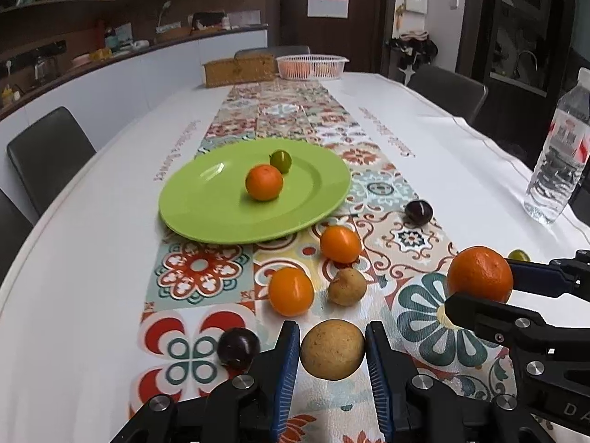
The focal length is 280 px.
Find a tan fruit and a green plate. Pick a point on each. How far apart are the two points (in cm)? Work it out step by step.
Tan fruit: at (331, 352), depth ~ 11.2 cm
Green plate: at (206, 202), depth ~ 29.1 cm
Difference in the image plane ~ 17.2 cm
Depth difference = 29.1 - 11.2 = 17.9 cm
Total distance = sqrt(difference in the image plane**2 + depth difference**2) = sqrt(17.2**2 + 17.9**2) = 24.8 cm
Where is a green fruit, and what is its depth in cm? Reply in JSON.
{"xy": [280, 159], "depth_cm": 32.5}
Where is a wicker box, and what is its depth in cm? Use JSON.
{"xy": [226, 71], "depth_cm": 79.2}
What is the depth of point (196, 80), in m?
1.488
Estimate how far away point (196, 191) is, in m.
0.302
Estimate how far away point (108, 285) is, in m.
0.209
